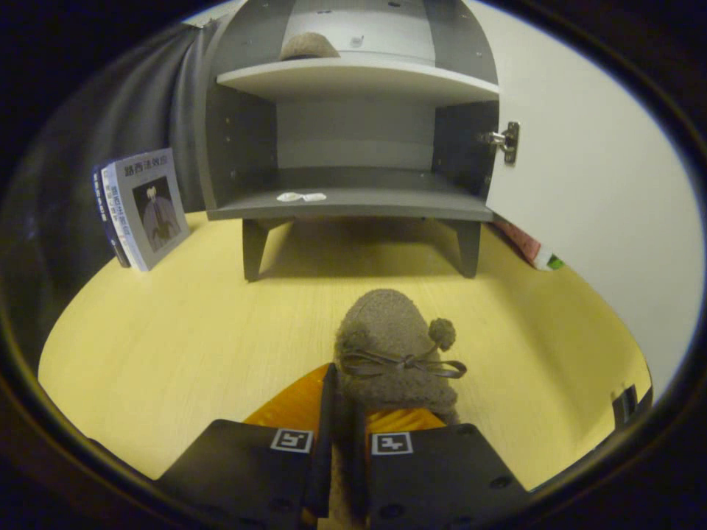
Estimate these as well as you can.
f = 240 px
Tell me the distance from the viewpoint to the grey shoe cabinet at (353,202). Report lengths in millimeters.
256 millimeters

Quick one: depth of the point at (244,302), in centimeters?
29.2 centimeters

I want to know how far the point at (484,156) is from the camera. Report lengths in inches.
10.9 inches

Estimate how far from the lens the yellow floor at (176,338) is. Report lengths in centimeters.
22.6 centimeters

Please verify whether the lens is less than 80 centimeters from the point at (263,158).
Yes

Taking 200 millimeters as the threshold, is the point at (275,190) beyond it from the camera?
Yes

